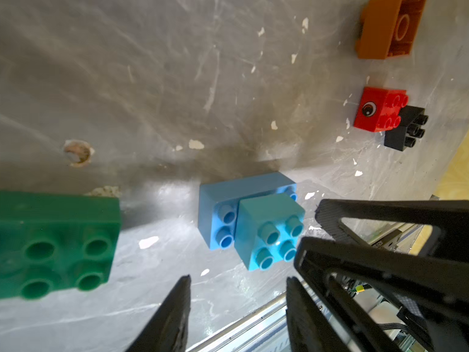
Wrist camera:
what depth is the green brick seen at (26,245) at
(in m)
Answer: about 0.067 metres
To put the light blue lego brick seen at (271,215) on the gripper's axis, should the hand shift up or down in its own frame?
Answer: up
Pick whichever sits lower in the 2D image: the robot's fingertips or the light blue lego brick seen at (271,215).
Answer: the robot's fingertips
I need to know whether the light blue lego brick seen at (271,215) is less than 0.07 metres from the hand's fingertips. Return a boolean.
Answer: true
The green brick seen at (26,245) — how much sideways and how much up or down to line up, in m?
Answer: 0.070 metres to the left and 0.038 metres up
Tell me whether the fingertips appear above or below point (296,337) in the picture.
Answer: above
